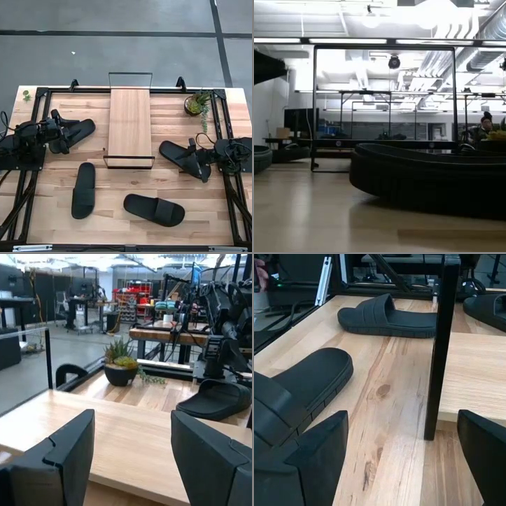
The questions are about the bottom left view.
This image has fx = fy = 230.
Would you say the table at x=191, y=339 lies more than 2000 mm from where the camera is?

Nope

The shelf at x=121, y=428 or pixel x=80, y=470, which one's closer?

Pixel x=80, y=470

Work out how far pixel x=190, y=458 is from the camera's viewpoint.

Around 8.4 cm

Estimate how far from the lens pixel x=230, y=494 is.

Around 6.1 cm

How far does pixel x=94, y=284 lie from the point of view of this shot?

Around 472.6 cm

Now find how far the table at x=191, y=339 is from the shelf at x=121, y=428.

Around 150.1 cm

